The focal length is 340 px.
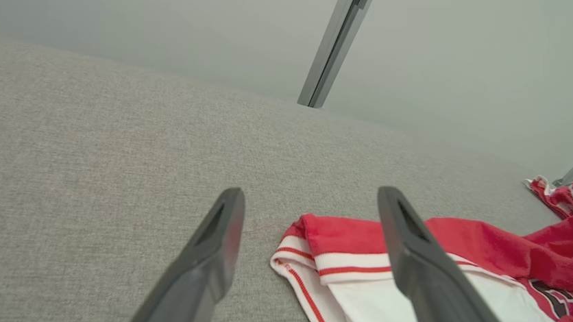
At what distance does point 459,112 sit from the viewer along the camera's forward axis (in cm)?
85.3

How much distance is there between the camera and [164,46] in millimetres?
648

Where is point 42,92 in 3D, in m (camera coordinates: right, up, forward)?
(-0.189, 0.053, 0.275)

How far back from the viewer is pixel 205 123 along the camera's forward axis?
30.8 cm

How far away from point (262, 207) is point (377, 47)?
1.969 ft

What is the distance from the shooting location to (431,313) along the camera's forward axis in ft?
0.210

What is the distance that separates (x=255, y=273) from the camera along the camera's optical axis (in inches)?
7.61

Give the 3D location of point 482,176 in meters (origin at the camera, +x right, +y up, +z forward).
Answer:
(0.269, -0.021, 0.435)

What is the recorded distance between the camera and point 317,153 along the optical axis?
327 millimetres

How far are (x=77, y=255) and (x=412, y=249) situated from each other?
16.5 cm

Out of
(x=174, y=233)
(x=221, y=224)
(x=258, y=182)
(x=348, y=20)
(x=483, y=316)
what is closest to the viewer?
(x=483, y=316)

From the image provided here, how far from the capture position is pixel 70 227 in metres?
0.182

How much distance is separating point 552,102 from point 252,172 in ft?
3.308

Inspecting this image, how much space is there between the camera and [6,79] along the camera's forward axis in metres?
0.278

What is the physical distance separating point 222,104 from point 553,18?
841mm

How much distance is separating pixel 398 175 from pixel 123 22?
54.3 centimetres

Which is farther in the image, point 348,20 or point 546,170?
point 546,170

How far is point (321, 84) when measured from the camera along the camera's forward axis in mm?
758

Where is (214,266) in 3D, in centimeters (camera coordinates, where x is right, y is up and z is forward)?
(-1.7, -2.5, 7.9)

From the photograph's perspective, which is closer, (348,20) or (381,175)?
(381,175)

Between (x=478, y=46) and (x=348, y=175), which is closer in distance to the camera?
(x=348, y=175)

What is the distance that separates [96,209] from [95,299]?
5.6 cm

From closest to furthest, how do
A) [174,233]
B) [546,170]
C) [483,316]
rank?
1. [483,316]
2. [174,233]
3. [546,170]
